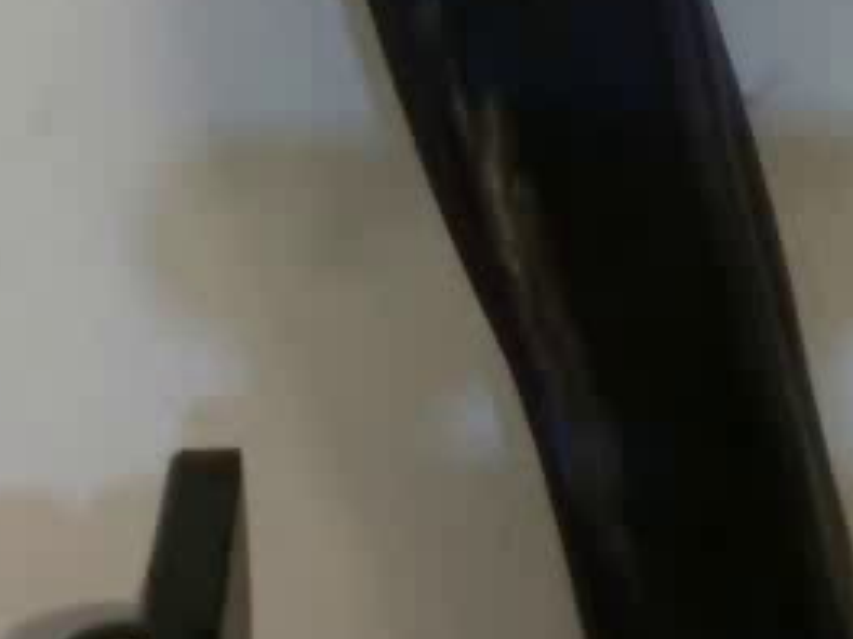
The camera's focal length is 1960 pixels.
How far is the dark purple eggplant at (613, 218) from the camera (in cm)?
21.8
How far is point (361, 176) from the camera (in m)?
0.257
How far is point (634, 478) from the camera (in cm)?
20.9
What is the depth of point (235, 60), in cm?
26.3
